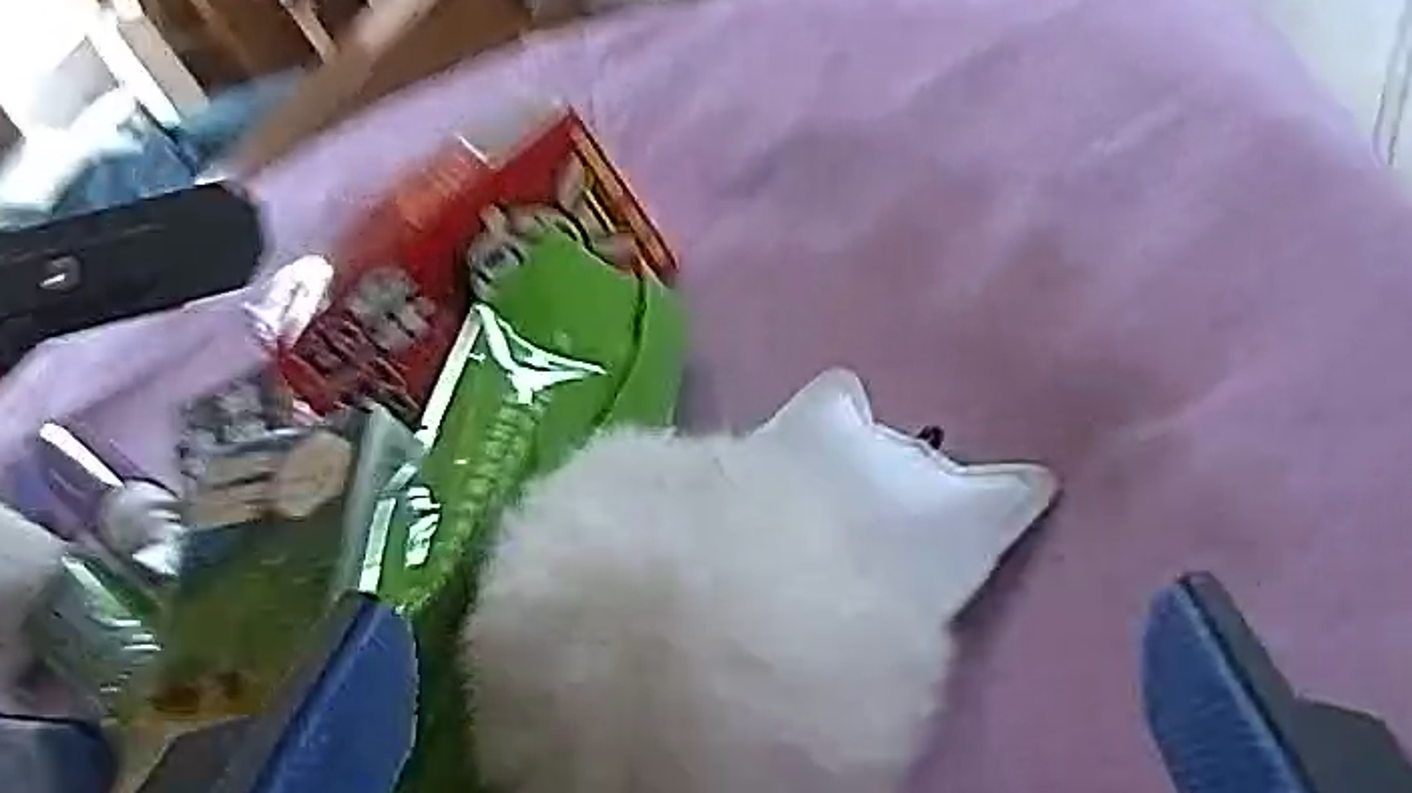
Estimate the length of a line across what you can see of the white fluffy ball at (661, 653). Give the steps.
True size ≈ 7.1 cm
Edge pixels: (473, 614), (939, 711)
Size in the image = √((939 − 473)² + (711 − 614)²) = 476 px
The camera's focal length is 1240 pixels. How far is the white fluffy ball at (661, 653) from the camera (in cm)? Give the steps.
Distance from the camera = focal length × true size ÷ size in the image = 1240 × 7.1 ÷ 476 = 18.5 cm
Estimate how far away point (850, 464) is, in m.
0.199
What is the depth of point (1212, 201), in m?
0.242
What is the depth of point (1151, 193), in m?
0.251
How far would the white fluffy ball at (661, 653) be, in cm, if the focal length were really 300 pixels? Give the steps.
Distance from the camera = focal length × true size ÷ size in the image = 300 × 7.1 ÷ 476 = 4.5 cm
